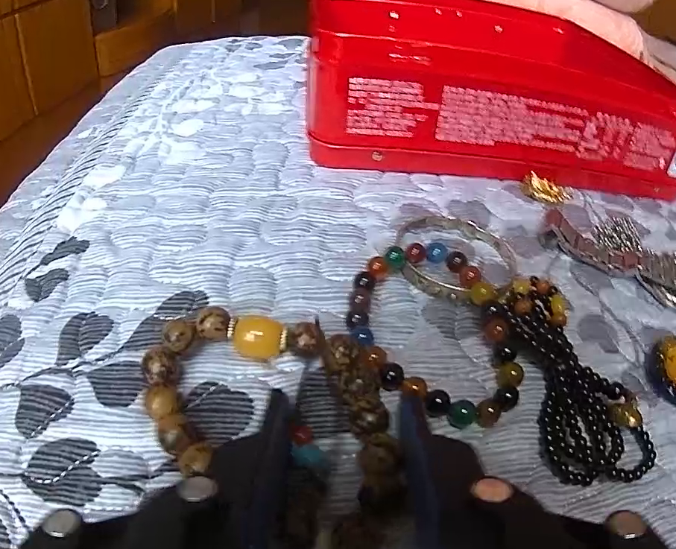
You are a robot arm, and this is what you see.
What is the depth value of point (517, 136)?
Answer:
Maybe 8.3 inches.
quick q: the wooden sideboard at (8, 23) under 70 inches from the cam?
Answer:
yes
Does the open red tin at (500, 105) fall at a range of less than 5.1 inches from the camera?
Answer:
no
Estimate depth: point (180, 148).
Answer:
Point (180, 148) sits about 9.2 inches away.
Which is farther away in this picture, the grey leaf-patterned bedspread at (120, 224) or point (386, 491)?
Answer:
The more distant is the grey leaf-patterned bedspread at (120, 224).
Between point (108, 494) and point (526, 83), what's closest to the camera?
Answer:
The nearer one is point (108, 494).
